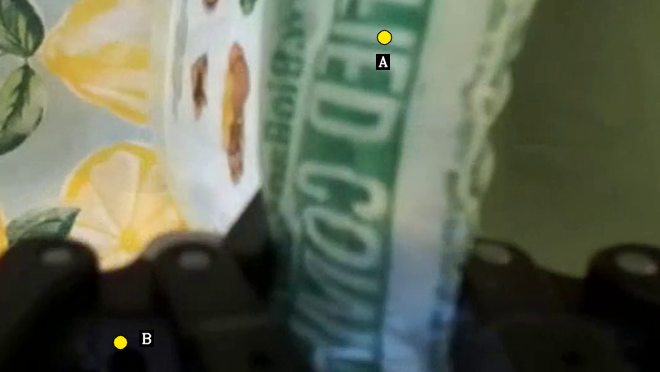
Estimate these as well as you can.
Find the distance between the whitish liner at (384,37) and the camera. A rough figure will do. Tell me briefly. From where the picture was taken, the whitish liner at (384,37) is about 12 cm away.
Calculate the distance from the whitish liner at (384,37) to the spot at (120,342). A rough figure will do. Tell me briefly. Between the whitish liner at (384,37) and the spot at (120,342), the distance is 5 cm.
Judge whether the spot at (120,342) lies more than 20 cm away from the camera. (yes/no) no
